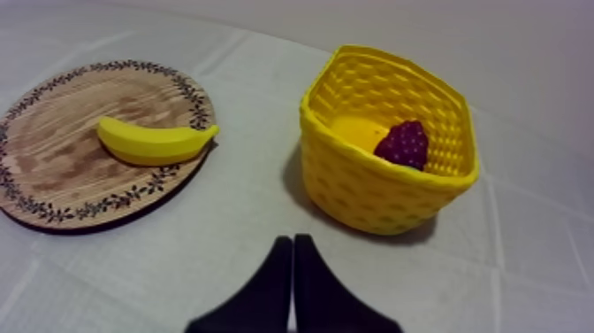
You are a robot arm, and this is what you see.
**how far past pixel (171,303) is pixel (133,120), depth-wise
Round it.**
14 cm

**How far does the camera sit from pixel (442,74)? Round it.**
59 cm

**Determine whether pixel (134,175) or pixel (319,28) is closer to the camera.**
Pixel (134,175)

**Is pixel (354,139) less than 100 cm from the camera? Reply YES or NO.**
YES

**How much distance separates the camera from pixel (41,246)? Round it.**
24 cm

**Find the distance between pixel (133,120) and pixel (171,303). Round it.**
24 cm

